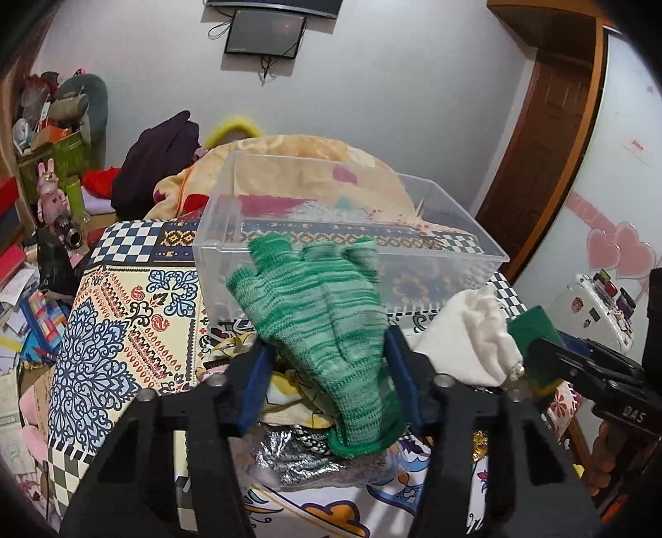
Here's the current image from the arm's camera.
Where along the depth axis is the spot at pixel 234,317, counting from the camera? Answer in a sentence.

The spot at pixel 234,317 appears at a camera distance of 17.4 cm.

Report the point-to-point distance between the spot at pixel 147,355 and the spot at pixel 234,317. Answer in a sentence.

The direct distance between the spot at pixel 147,355 and the spot at pixel 234,317 works out to 7.3 cm.

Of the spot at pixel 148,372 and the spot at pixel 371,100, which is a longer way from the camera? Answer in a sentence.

Out of the spot at pixel 148,372 and the spot at pixel 371,100, the one further from the camera is the spot at pixel 371,100.

